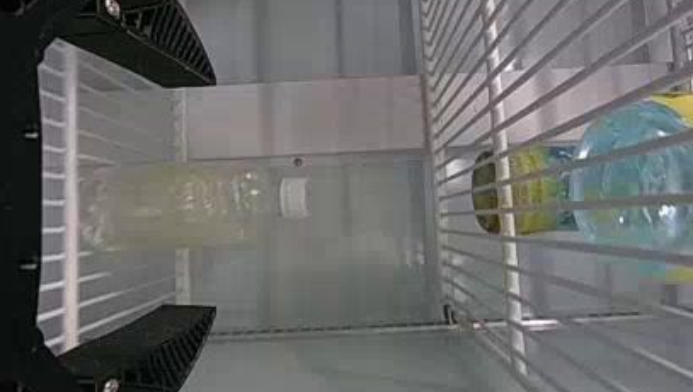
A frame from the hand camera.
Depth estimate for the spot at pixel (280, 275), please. Approximately 16.4 inches
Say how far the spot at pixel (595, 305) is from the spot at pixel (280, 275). Approximately 13.7 inches
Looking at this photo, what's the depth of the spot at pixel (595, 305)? Approximately 15.6 inches
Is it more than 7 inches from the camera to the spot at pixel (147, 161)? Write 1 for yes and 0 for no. 1
